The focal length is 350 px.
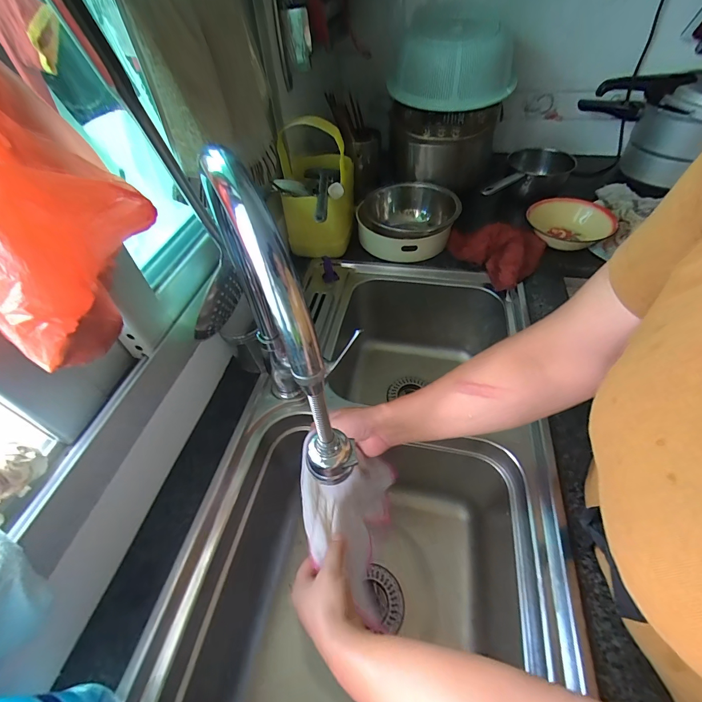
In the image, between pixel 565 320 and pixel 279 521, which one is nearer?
pixel 565 320

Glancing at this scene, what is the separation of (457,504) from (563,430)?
0.238 metres

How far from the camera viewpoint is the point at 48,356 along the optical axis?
24.9cm

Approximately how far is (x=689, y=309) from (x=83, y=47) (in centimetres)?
48.5

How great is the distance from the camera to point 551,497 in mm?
435

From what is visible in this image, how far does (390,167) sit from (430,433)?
0.668m

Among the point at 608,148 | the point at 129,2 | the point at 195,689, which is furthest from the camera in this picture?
the point at 608,148

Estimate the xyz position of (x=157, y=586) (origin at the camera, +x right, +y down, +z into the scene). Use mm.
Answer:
(-218, 265, 394)

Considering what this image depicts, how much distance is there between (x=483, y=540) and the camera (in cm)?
56.8

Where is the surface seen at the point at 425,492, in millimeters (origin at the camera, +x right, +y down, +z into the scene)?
(134, 254, 627)

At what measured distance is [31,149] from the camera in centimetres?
26.2

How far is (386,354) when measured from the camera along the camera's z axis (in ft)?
2.716

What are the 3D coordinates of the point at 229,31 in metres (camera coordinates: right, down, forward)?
(-0.171, -0.450, 0.491)

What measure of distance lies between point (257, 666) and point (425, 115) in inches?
40.96

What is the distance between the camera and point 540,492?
0.442m

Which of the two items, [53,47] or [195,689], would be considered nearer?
[195,689]

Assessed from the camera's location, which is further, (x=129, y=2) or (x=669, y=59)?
(x=669, y=59)

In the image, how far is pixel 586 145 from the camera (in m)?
1.053

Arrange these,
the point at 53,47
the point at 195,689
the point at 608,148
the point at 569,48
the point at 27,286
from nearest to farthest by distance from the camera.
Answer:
the point at 27,286 < the point at 195,689 < the point at 53,47 < the point at 569,48 < the point at 608,148

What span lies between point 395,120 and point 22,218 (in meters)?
0.732

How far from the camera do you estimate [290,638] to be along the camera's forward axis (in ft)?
1.769

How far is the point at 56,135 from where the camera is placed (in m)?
0.279

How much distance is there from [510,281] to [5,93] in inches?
26.58
